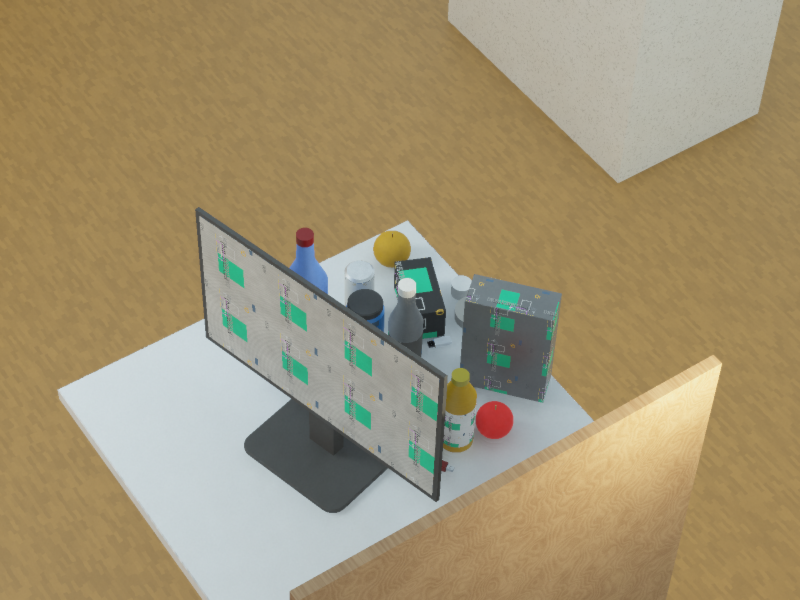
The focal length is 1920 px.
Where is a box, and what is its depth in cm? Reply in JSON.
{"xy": [425, 293], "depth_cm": 341.1}
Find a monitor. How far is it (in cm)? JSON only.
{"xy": [325, 376], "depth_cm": 308.2}
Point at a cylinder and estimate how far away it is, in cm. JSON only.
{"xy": [460, 287], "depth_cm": 348.2}
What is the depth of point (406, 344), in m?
3.28
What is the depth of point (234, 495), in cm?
320.2
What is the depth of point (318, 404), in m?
3.15
